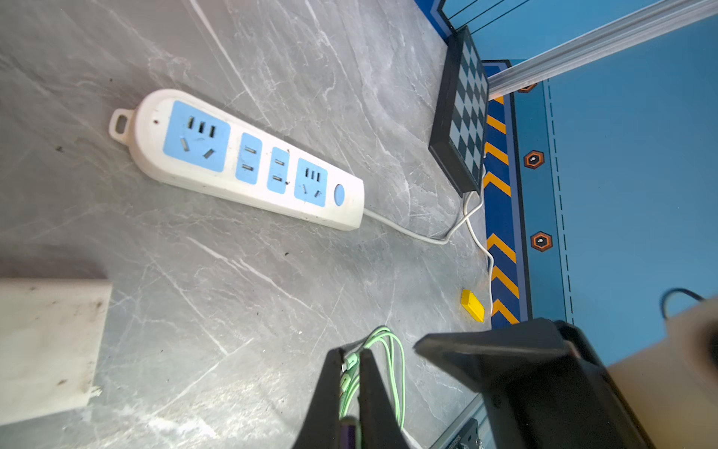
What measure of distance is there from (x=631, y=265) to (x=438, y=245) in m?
0.43

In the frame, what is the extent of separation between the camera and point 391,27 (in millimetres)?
394

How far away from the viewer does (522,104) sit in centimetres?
67.7

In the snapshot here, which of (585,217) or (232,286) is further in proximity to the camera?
(585,217)

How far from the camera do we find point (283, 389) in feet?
0.72

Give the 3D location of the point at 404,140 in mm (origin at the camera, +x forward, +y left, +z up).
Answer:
(395, -83, 118)

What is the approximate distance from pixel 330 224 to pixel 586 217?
0.64m

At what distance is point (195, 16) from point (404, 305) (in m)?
0.37

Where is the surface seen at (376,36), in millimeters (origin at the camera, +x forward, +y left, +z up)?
(360, -35, 247)

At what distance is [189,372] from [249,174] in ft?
0.44

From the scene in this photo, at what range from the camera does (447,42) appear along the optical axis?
0.56 meters

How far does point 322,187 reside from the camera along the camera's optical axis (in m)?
0.23

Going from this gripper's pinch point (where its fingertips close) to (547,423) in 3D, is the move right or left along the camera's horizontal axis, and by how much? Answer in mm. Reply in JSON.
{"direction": "right", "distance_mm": 106}

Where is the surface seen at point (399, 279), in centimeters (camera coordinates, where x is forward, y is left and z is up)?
(35.6, -6.8, -7.8)

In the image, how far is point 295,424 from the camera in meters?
0.22

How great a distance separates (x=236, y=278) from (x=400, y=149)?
288 mm

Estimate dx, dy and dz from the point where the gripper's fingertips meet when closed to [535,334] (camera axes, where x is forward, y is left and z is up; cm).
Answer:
(4.7, -10.4, -1.0)

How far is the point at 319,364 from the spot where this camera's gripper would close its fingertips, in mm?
177

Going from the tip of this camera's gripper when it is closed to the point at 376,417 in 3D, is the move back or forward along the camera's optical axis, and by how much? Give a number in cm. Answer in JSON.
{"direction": "back", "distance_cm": 3.1}

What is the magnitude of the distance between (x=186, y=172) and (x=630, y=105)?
0.83 metres

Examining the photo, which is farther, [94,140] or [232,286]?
[232,286]

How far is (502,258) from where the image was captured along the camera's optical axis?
2.218ft

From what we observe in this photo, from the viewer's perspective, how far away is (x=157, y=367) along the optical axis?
15.9cm

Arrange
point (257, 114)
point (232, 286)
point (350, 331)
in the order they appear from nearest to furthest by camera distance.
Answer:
point (232, 286) → point (257, 114) → point (350, 331)

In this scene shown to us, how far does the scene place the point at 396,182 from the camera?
0.37 m

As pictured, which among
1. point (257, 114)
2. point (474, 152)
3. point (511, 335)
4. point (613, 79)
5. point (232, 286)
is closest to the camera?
point (511, 335)

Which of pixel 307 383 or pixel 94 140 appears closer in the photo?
pixel 94 140
